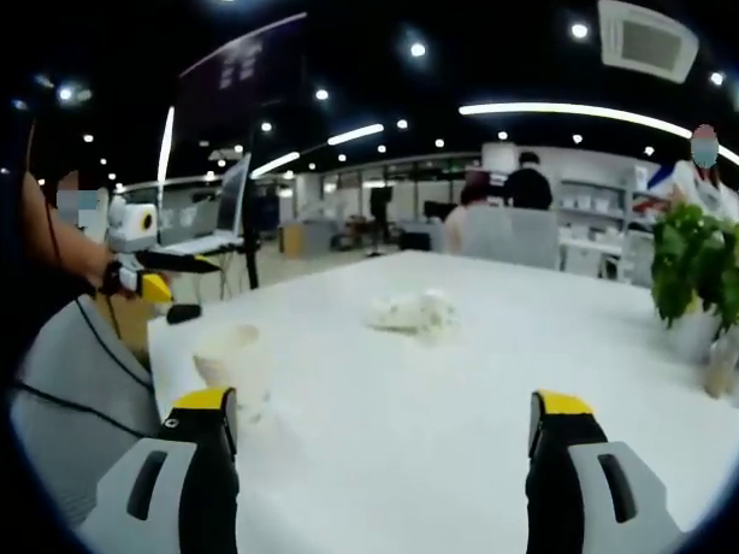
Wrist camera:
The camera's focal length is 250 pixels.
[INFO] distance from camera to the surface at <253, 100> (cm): 54.6
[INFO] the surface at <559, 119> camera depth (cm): 301.2
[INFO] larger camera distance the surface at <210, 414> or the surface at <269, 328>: surface at <269, 328>
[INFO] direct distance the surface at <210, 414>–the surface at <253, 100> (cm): 78.1
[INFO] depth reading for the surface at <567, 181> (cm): 341.7
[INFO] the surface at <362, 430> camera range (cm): 22.6
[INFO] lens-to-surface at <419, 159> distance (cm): 554.3
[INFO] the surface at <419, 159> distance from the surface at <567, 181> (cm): 339.9
